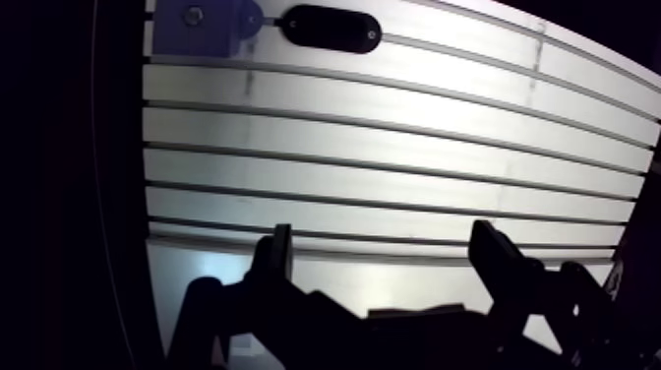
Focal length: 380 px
Q1. Work out how far point (610, 244) is from the camera's viewpoint. A rough figure will do.
A1. 0.54 meters.

Q2. Which object lies further away from the lens, point (632, 199) or point (219, 54)?
A2. Point (632, 199).

Q3. Looking at this photo, what's the depth of point (458, 258)? A rough figure will do.
A3. 0.51 meters.

Q4. Compare point (232, 237) with point (200, 54): which one is closer to the camera?
A4. Point (200, 54).

Q5. Please report the distance between the lens and point (599, 130). A rough figure will do.
A5. 0.45 meters.

